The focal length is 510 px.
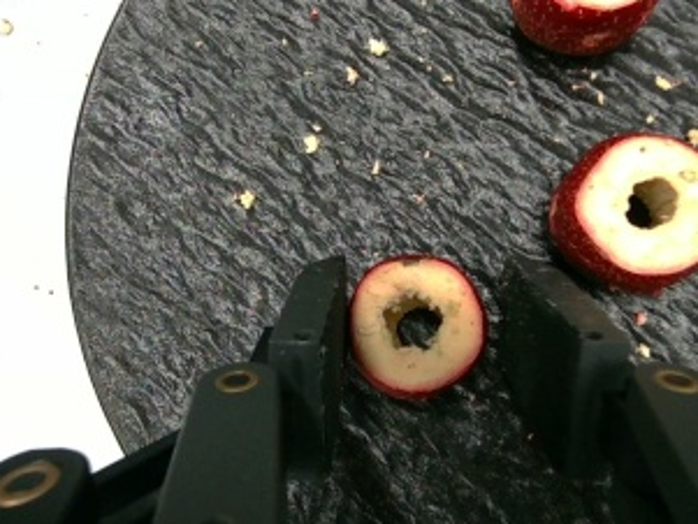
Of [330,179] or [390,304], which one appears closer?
[390,304]

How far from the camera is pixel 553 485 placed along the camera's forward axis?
10.1 cm

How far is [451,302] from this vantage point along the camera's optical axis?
0.322ft

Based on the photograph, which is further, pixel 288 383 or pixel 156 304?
pixel 156 304

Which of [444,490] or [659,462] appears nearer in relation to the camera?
[659,462]

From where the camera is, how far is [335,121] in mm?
127

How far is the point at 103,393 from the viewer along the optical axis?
0.118 metres

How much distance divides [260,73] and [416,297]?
73 millimetres

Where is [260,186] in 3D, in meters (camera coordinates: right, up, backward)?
(-0.022, 0.019, -0.128)

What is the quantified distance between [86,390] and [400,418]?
9.1cm

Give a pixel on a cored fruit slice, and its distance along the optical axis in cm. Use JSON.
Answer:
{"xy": [418, 325], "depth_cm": 11.2}

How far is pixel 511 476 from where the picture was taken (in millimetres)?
103

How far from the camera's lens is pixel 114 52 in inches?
5.14

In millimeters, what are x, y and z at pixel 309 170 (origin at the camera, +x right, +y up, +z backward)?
(-10, 23, -127)

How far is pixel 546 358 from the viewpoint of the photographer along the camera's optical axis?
0.075 metres

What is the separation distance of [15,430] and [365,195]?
0.396ft

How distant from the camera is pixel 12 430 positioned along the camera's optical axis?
0.490 feet

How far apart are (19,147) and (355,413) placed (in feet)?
0.442
